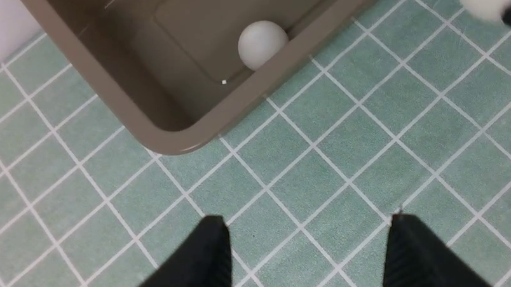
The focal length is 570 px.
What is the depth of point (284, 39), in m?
0.439
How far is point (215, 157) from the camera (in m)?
0.436
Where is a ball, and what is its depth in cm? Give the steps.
Pixel: (264, 38)
Edge pixels: (240, 59), (277, 25)
Size in pixels = √((277 − 240)² + (59 − 25)²) = 50 px
Actual size ≈ 3.8 cm
Distance = focal length × actual size ÷ size in pixels = 570 × 3.8 ÷ 50 = 43.3 cm
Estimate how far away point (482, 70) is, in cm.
42.9
